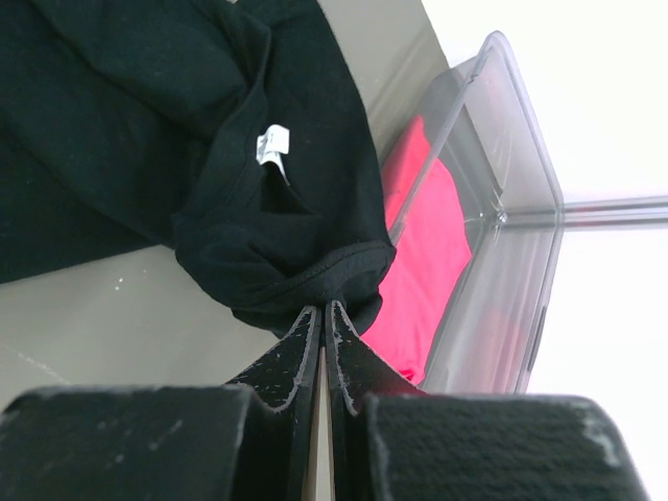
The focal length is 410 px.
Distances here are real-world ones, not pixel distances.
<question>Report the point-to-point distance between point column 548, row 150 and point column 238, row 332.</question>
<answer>48.7 cm</answer>
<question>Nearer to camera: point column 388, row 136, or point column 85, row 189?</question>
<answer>Point column 85, row 189</answer>
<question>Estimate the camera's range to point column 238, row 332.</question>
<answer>30.6 cm</answer>
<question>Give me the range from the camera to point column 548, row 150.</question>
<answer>55.7 cm</answer>
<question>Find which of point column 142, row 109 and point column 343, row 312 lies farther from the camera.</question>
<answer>Point column 142, row 109</answer>
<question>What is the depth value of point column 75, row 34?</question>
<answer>21.9 cm</answer>
